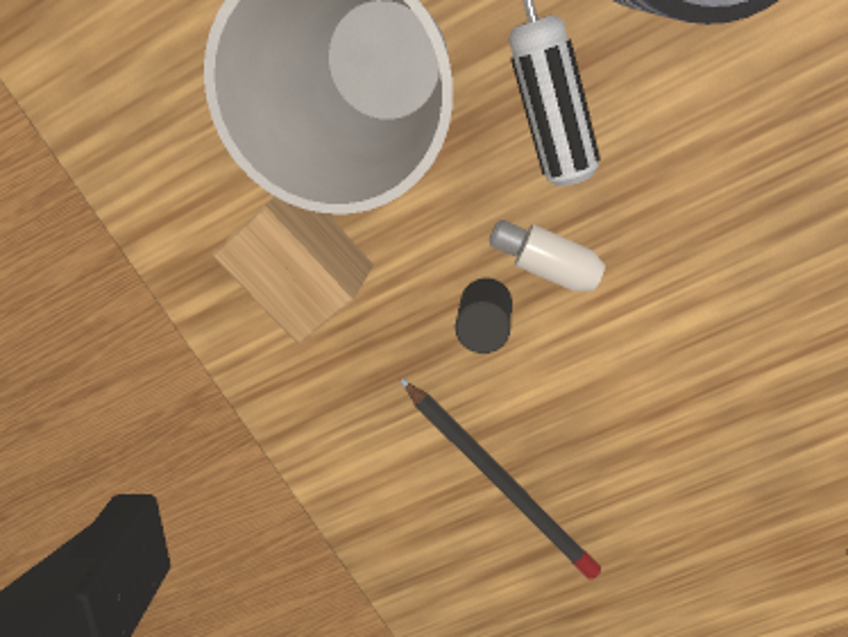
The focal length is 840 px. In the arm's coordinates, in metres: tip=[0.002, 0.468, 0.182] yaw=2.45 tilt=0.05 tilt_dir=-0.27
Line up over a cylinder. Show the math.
Cylinder: pixel (484, 316)
Spot straight below the gripper: (523, 175)
Offset right in the image ~ -0.015 m
Offset up in the image ~ -0.049 m
Image right, in the arm's axes = (cos(yaw), sin(yaw)) = (cos(2.45), sin(2.45)) = (-0.770, 0.638)
Image up, in the arm's axes = (-sin(yaw), cos(yaw)) = (-0.638, -0.770)
Move = offset right * image right + offset up * image up = -0.015 * (-0.770, 0.638) + (-0.049) * (-0.638, -0.770) = (0.043, 0.028) m
New position = tip + move = (0.002, 0.468) + (0.043, 0.028) = (0.045, 0.496) m
Length of the move = sqrt(0.043**2 + 0.028**2) = 0.051 m
Lined up to begin with (within 0.02 m)? 0.051 >= 0.02, so no
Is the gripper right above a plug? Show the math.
Plug: pixel (549, 255)
Spot straight below the gripper: (523, 175)
Offset right in the image ~ 0.012 m
Offset up in the image ~ -0.028 m
Image right, in the arm's axes = (cos(yaw), sin(yaw)) = (cos(2.45), sin(2.45)) = (-0.770, 0.638)
Image up, in the arm's axes = (-sin(yaw), cos(yaw)) = (-0.638, -0.770)
Move = offset right * image right + offset up * image up = 0.012 * (-0.770, 0.638) + (-0.028) * (-0.638, -0.770) = (0.009, 0.029) m
New position = tip + move = (0.002, 0.468) + (0.009, 0.029) = (0.011, 0.497) m
Length of the move = sqrt(0.009**2 + 0.029**2) = 0.030 m
Lined up (within 0.02 m)? 0.030 >= 0.02, so no
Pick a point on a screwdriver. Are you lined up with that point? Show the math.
Screwdriver: pixel (545, 69)
Spot straight below the gripper: (523, 175)
Offset right in the image ~ 0.009 m
Offset up in the image ~ 0.044 m
Image right, in the arm's axes = (cos(yaw), sin(yaw)) = (cos(2.45), sin(2.45)) = (-0.770, 0.638)
Image up, in the arm's axes = (-sin(yaw), cos(yaw)) = (-0.638, -0.770)
Move = offset right * image right + offset up * image up = 0.009 * (-0.770, 0.638) + 0.044 * (-0.638, -0.770) = (-0.035, -0.028) m
New position = tip + move = (0.002, 0.468) + (-0.035, -0.028) = (-0.033, 0.440) m
Length of the move = sqrt((-0.035)**2 + (-0.028)**2) = 0.045 m
Lined up (within 0.02 m)? 0.045 >= 0.02, so no
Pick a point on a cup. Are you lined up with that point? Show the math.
Cup: pixel (327, 82)
Spot straight below the gripper: (523, 175)
Offset right in the image ~ -0.074 m
Offset up in the image ~ 0.040 m
Image right, in the arm's axes = (cos(yaw), sin(yaw)) = (cos(2.45), sin(2.45)) = (-0.770, 0.638)
Image up, in the arm's axes = (-sin(yaw), cos(yaw)) = (-0.638, -0.770)
Move = offset right * image right + offset up * image up = -0.074 * (-0.770, 0.638) + 0.040 * (-0.638, -0.770) = (0.031, -0.078) m
New position = tip + move = (0.002, 0.468) + (0.031, -0.078) = (0.033, 0.390) m
Length of the move = sqrt(0.031**2 + (-0.078)**2) = 0.084 m
Lined up (within 0.02 m)? 0.084 >= 0.02, so no
